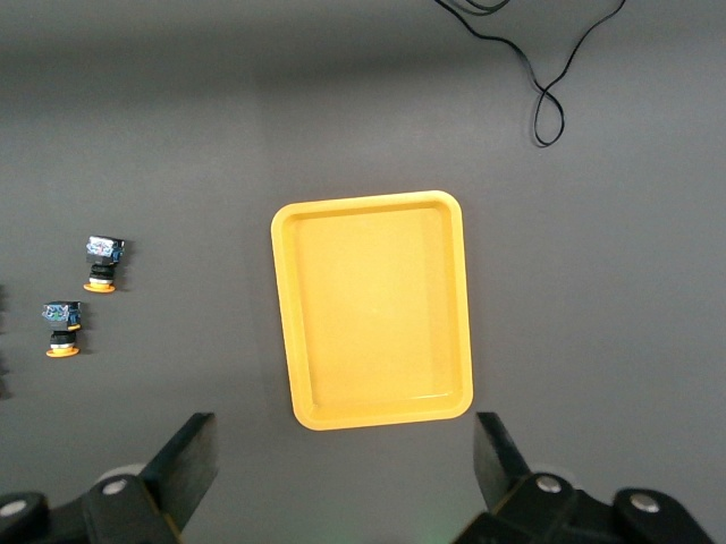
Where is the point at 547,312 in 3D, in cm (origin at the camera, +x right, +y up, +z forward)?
(27.2, -5.8, 65.7)

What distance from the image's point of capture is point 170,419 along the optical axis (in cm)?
68.2

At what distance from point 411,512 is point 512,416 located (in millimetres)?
226

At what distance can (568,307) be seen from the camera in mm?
656

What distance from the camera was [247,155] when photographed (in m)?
0.626

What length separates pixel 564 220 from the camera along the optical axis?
0.638 metres

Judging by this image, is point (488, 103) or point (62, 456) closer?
point (488, 103)

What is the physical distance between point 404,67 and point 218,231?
0.354m

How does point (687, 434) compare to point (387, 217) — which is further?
point (687, 434)

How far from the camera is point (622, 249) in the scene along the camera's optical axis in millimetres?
643

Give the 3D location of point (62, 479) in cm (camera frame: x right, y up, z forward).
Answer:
(-48.5, -33.0, 69.6)

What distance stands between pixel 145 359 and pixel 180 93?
15.68 inches

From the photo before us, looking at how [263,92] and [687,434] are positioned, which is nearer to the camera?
[263,92]

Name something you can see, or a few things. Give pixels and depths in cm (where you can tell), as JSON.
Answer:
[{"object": "yellow tray", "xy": [374, 309], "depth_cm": 65.5}, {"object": "black cable", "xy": [556, 81]}]

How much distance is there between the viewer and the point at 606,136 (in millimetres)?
621

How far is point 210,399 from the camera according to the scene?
67.8 cm

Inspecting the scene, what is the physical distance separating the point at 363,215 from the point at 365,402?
28.6 centimetres

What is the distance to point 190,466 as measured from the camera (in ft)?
0.423
